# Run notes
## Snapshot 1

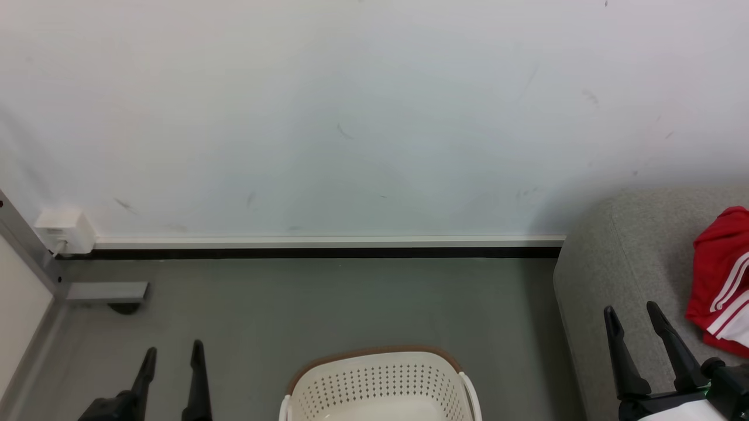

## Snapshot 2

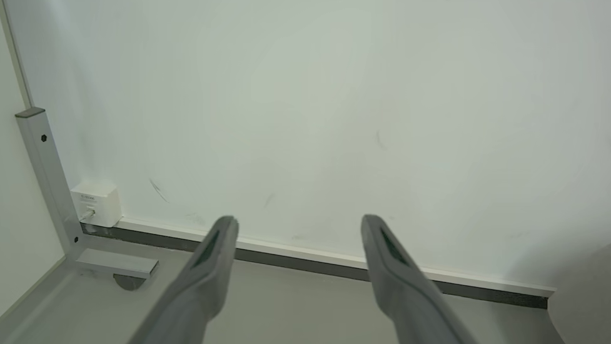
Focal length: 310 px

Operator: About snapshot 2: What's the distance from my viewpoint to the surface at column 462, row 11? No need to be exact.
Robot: That's 51 centimetres.
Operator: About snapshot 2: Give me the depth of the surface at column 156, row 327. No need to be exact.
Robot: Maybe 6 centimetres.
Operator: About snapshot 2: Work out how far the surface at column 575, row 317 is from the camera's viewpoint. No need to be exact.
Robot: The depth is 55 centimetres.
